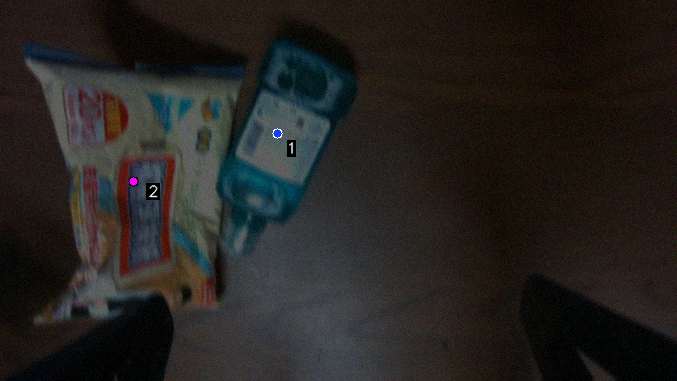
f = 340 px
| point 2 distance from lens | 23.2 cm |
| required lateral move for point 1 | Left |
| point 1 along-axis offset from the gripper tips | 18.6 cm |
